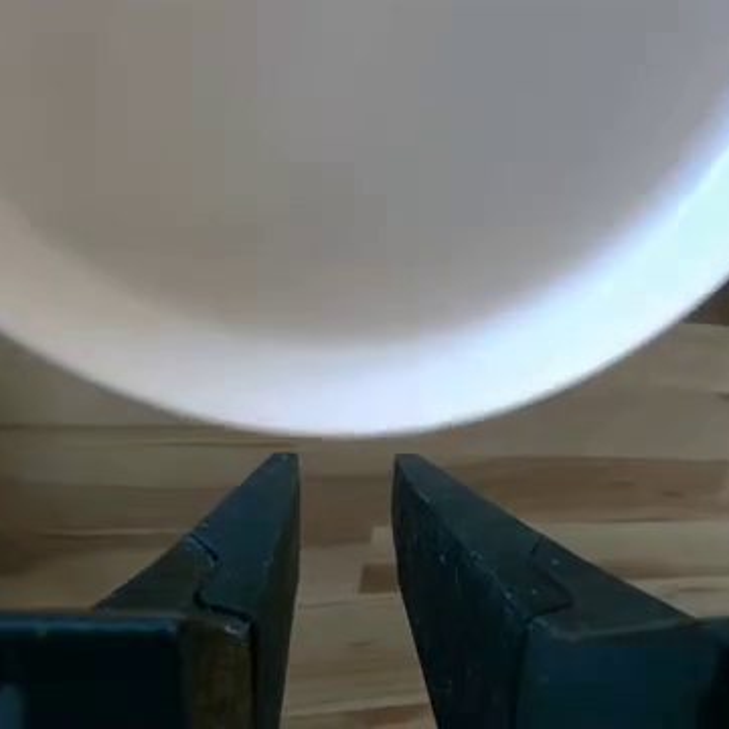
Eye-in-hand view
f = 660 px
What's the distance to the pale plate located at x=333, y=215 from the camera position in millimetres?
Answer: 124
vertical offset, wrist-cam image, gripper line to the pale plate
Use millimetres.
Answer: 40 up
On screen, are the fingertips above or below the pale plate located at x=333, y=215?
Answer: below
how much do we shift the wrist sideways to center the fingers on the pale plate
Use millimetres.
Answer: 3 to the left
